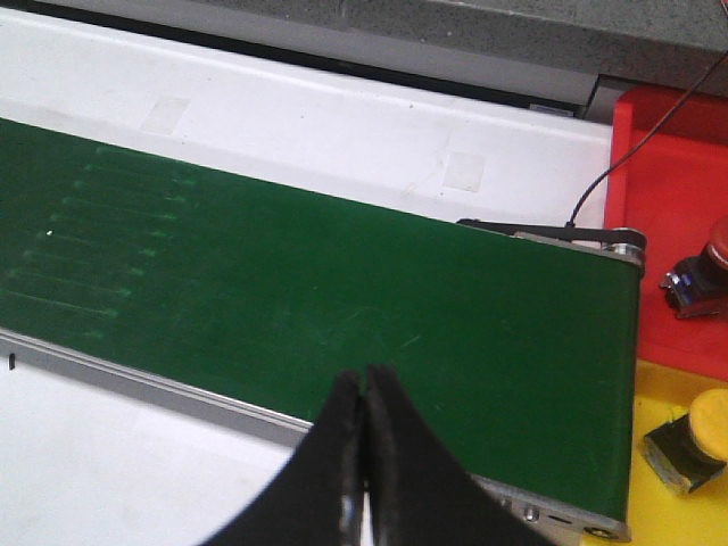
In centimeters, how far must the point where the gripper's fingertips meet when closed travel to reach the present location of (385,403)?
2.3

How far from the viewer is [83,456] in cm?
35.6

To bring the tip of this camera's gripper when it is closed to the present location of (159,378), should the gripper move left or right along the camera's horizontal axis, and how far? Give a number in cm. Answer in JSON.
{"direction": "left", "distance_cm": 11.6}

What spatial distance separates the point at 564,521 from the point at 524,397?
6.0 cm

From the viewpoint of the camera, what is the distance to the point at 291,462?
0.08 metres

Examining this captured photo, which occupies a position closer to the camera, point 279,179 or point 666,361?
point 666,361

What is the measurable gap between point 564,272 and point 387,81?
0.29 m

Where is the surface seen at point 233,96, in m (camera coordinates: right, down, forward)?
(-0.126, -0.156, 0.527)

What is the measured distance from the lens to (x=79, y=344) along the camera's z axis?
0.32m

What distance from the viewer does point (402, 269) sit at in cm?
33.9

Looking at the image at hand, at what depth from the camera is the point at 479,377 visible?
303 millimetres

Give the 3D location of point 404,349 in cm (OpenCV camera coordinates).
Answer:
(2.1, 5.0, 31.2)

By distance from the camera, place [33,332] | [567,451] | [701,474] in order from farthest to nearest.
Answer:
[33,332] > [701,474] > [567,451]

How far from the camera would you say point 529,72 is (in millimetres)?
475

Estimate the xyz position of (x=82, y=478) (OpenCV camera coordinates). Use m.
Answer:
(-0.177, 0.135, 0.349)

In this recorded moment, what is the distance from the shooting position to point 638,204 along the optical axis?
441 millimetres

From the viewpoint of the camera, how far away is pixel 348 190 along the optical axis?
18.20 inches

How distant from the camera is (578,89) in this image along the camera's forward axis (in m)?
0.48

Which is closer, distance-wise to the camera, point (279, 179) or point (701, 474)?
point (701, 474)

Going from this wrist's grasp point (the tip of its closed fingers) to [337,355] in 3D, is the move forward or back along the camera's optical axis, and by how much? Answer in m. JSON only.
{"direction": "forward", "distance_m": 0.195}

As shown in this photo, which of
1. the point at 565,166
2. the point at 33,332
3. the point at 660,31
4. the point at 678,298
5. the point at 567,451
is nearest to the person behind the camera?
the point at 567,451

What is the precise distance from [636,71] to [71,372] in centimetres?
46.7

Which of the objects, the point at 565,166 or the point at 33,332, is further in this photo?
the point at 565,166

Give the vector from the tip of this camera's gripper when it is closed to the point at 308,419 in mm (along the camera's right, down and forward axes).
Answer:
(-32, 51, 177)

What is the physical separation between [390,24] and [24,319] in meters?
0.35

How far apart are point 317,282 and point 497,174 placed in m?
0.21

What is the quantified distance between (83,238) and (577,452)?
0.32m
